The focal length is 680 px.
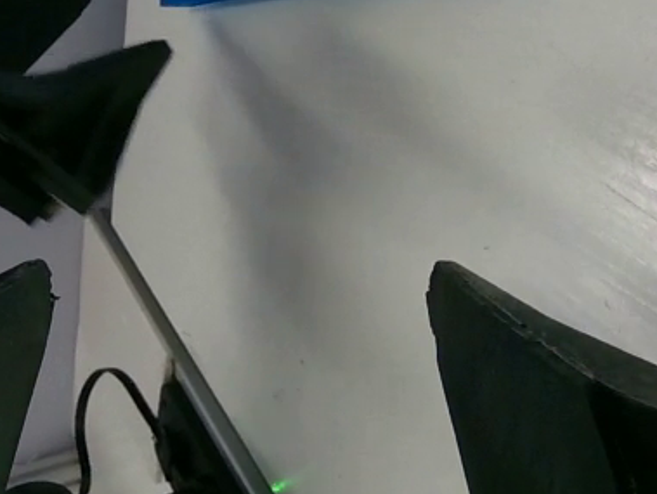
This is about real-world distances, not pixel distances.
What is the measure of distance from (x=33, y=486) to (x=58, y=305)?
11.13 inches

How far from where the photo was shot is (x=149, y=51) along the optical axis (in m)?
0.279

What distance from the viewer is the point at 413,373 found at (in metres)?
0.260

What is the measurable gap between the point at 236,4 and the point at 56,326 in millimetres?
424

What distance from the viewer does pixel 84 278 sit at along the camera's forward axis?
60.6 cm

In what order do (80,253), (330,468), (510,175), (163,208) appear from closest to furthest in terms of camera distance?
(510,175), (330,468), (163,208), (80,253)

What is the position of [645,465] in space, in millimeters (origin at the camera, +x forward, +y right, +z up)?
(69, 30, -20)

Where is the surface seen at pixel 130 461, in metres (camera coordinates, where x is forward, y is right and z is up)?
(0.573, -0.167, -0.180)

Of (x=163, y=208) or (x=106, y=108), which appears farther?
(x=163, y=208)

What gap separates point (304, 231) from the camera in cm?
30.6

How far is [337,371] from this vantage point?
0.302 meters

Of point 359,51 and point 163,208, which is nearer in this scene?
point 359,51

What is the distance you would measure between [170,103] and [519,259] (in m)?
0.269

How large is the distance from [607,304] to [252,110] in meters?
0.196

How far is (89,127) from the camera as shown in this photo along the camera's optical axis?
0.871ft

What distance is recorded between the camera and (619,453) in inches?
2.90

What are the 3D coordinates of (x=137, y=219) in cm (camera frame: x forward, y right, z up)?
(49.0, -14.0, 2.0)

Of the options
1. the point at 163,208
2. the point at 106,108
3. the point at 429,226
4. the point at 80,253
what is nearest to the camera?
the point at 429,226

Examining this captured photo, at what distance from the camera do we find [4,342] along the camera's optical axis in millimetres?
118

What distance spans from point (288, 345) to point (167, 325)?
0.521 ft

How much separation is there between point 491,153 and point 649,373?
131mm

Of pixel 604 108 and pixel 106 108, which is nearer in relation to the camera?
pixel 604 108

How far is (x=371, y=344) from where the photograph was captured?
0.912ft
